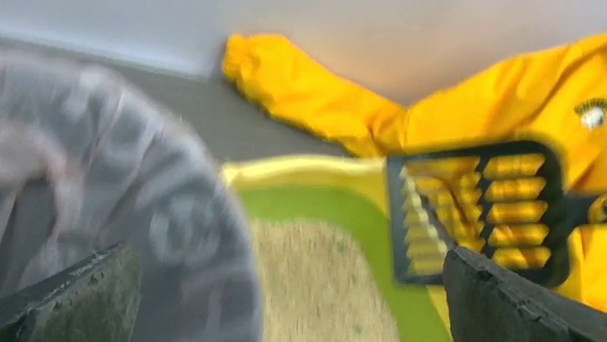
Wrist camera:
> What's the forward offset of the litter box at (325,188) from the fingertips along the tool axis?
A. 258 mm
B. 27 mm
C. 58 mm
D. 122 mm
A
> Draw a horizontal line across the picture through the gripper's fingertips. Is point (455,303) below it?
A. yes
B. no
A
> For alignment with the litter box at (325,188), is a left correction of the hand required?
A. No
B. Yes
A
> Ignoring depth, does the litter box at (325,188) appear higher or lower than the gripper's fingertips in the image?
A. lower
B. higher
B
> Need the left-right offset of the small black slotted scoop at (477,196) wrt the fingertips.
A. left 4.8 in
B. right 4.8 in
B
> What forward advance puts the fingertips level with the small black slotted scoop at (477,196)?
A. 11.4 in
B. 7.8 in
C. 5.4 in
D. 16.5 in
C
